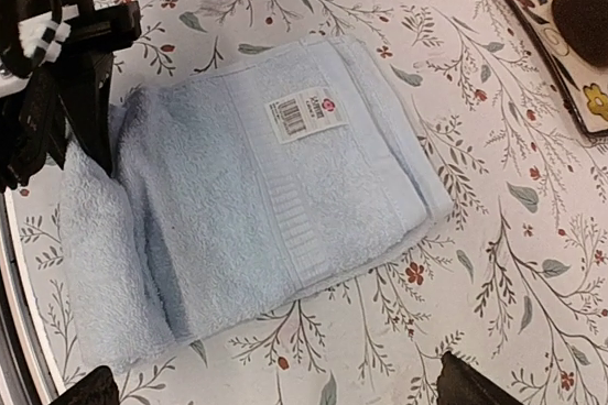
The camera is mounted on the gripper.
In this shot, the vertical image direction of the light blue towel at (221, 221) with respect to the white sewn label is down.
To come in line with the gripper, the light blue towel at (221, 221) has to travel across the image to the right.
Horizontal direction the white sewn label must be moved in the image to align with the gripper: left.
